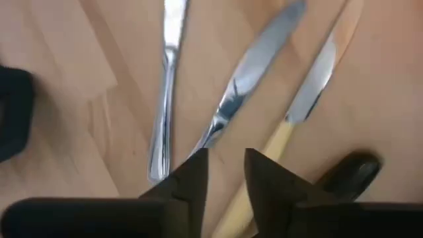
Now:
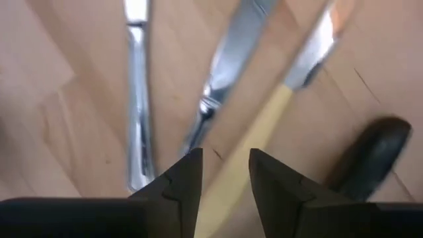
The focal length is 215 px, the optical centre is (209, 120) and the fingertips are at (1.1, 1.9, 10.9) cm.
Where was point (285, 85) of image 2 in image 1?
[287, 122]
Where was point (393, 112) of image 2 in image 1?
[370, 147]
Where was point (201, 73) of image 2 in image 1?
[216, 92]
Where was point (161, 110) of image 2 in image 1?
[180, 117]
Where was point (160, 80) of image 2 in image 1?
[182, 93]
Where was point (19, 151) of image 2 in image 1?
[69, 136]
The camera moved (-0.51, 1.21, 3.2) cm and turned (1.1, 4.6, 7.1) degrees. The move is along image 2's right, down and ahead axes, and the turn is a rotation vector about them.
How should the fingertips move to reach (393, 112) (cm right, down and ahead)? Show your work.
Match in image 1: (370, 147)
Lens distortion: small
Without the rotation = (370, 147) rotated by (-1.1, -4.6, -7.1) degrees = (347, 132)
Disparity in x = 347 - 393 = -46 px
Pixels from centre = 347 - 209 = 138 px
Depth = (focal length × move right - pixels from centre × move ahead) / disparity = (215 × (-0.51) - 138 × 3.2) / (-46) = (-109.65 - 441.6) / (-46) = -551.25 / (-46) = 12.0 cm
Right of the camera = (x - centre x) × depth / focal length = (393 - 209) × 12.0 / 215 = 10.3 cm
Down from the camera = (y - centre y) × depth / focal length = (112 - 120) × 12.0 / 215 = -0.4 cm
From the fingertips = (right, down, depth) - fingertips = (10.3, -0.4, 12.0) - (1.1, 1.9, 10.9) = (9.2, -2.3, 1.1) cm
If I closed now, would that point be between the fingertips? no
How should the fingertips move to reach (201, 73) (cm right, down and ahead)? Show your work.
Match in image 1: (216, 92)
Lens distortion: small
Without the rotation = (216, 92) rotated by (-1.1, -4.6, -7.1) degrees = (196, 97)
Disparity in y = 97 - 73 = 24 px
Pixels from centre = 97 - 120 = -23 px
Depth = (focal length × move down - pixels from centre × move ahead) / disparity = (215 × 1.21 - (-23) × 3.2) / 24 = (260.15 - (-73.6)) / 24 = 333.75 / 24 = 13.9 cm
Right of the camera = (x - centre x) × depth / focal length = (201 - 209) × 13.9 / 215 = -0.5 cm
Down from the camera = (y - centre y) × depth / focal length = (73 - 120) × 13.9 / 215 = -3.0 cm
From the fingertips = (right, down, depth) - fingertips = (-0.5, -3.0, 13.9) - (1.1, 1.9, 10.9) = (-1.6, -4.9, 3.0) cm
If I closed now, would that point be between the fingertips? no
